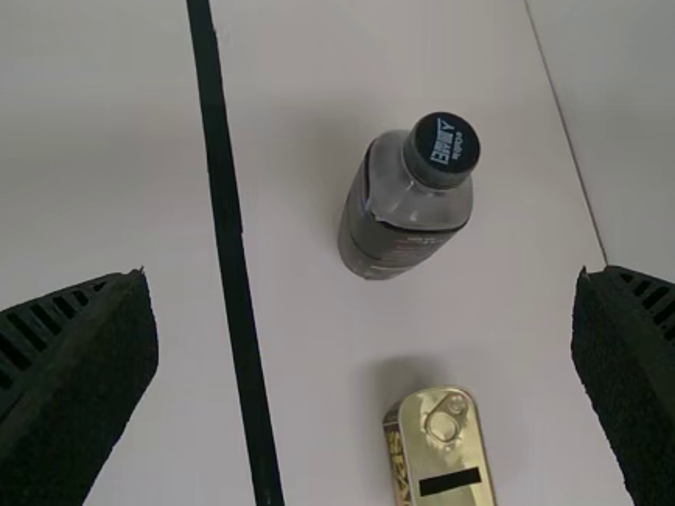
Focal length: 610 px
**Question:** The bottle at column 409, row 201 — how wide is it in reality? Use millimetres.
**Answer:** I'd say 74 mm.

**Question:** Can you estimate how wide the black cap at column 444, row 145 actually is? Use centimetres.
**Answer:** Something like 3.8 cm.

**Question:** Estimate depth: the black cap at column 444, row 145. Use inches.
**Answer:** The camera is 13.0 in from the black cap at column 444, row 145.

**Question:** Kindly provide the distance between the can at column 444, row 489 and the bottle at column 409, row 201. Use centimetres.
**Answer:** Approximately 18.5 cm.

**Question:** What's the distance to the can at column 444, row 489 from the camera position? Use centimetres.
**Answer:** It's roughly 38.7 cm from the lens.

